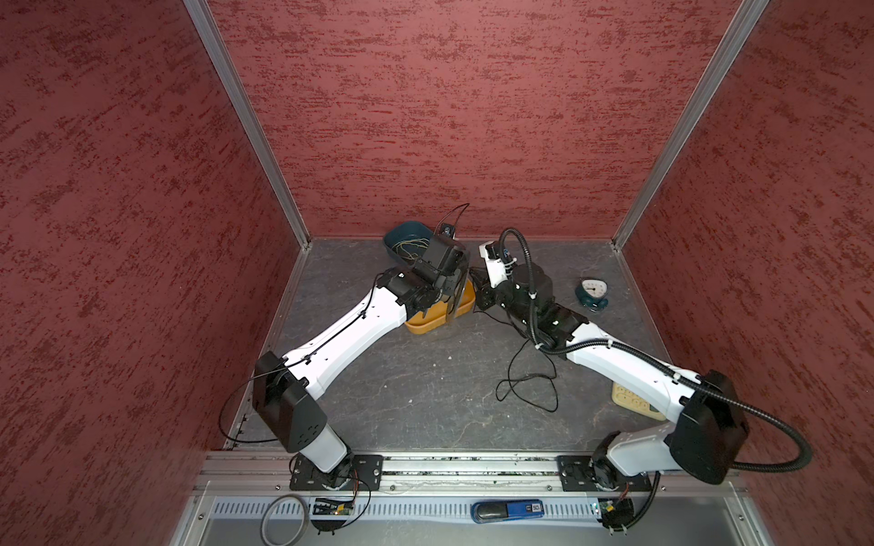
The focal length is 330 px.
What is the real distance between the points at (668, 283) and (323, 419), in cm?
101.6
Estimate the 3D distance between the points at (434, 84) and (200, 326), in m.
0.81
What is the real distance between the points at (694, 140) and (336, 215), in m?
1.13
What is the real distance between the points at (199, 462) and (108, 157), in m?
0.67
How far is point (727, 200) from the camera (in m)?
0.80
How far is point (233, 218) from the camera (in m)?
0.88
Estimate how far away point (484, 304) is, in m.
0.70
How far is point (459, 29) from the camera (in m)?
0.74
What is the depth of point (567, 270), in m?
1.16
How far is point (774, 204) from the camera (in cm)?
68.0
